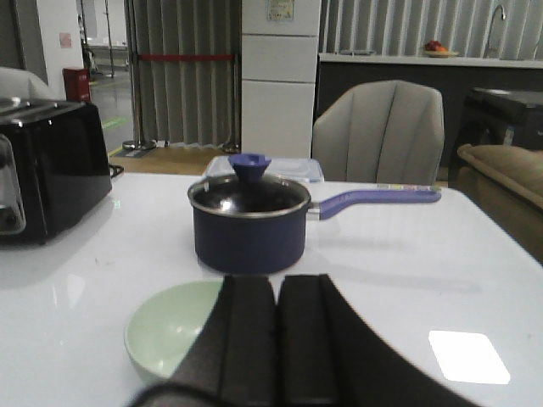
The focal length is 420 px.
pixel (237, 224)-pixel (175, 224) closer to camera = pixel (237, 224)
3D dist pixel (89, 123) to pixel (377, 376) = 29.5 inches
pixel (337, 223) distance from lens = 28.7 inches
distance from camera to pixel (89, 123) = 28.7 inches
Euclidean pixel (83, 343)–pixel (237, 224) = 8.3 inches
